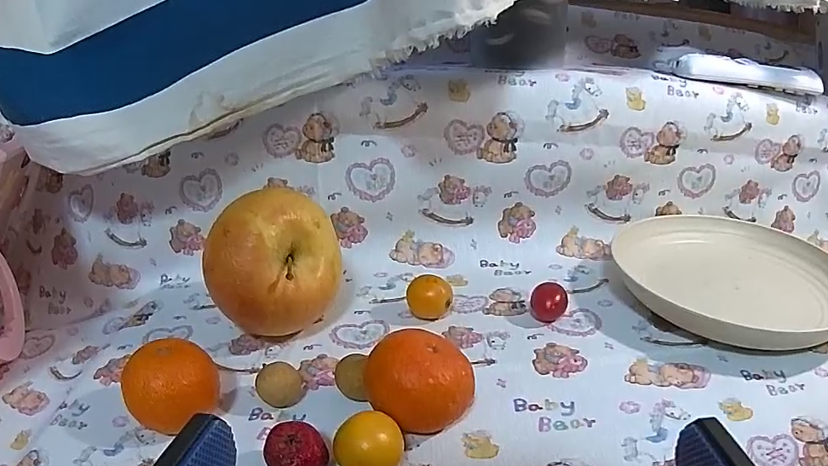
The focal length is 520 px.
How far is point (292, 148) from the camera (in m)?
0.36
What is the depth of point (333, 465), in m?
0.21
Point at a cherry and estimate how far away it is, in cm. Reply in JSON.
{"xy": [546, 300], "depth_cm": 31.7}
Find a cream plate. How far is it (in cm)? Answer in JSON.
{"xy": [744, 284], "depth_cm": 34.1}
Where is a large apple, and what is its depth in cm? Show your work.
Pixel: (272, 250)
Opposite edges: (248, 192), (294, 332)
Size in the image = √((294 − 248)² + (332 − 192)²) = 147 px
Actual size ≈ 8.4 cm
Distance from the camera = focal length × actual size / size in the image = 520 × 8.4 / 147 = 29.7 cm
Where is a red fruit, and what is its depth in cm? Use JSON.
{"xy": [295, 450], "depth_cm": 19.6}
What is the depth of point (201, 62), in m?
0.29
